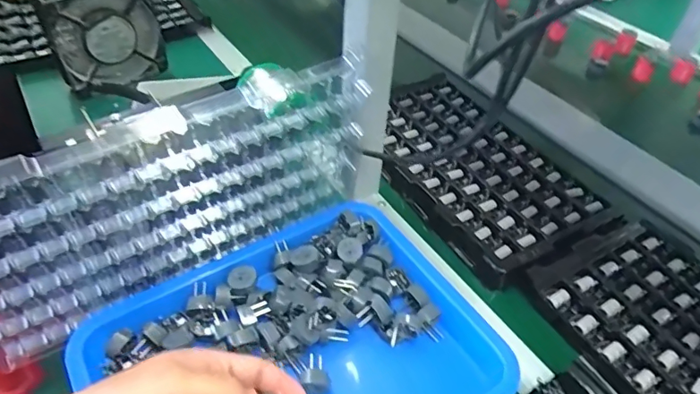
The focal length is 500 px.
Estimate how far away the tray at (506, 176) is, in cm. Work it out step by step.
Edges: (400, 87), (588, 231)
Real size ≈ 31.7 cm
Size in the image = √((588 − 400)² + (231 − 87)²) = 237 px
Distance = focal length × real size / size in the image = 500 × 31.7 / 237 = 66.9 cm
